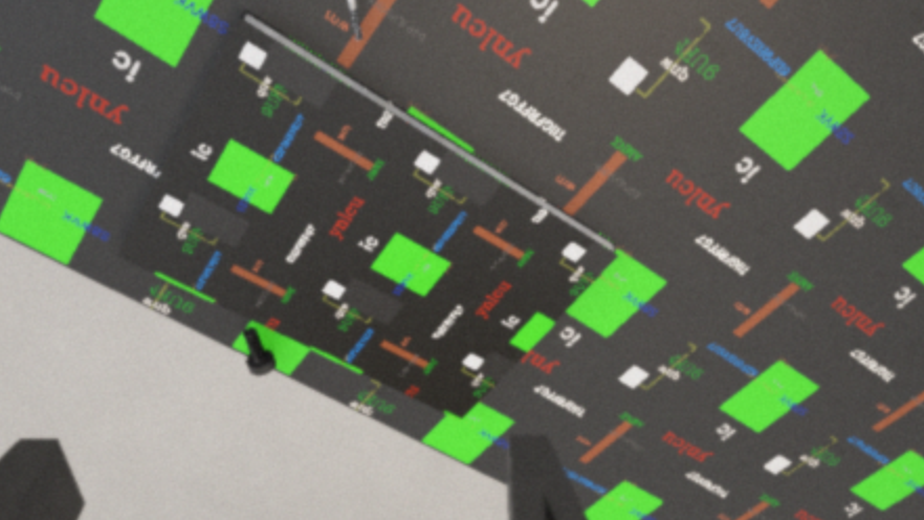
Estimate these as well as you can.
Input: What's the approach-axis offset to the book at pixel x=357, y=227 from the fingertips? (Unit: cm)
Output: It's 36.4 cm.
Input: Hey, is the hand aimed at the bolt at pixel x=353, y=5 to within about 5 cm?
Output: no
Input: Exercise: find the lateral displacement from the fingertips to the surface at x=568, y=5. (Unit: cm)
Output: Something like 6.9 cm right.
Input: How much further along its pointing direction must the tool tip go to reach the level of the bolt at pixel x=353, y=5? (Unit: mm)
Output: 368 mm more.
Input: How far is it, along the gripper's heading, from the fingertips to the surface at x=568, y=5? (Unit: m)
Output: Approx. 0.376 m.
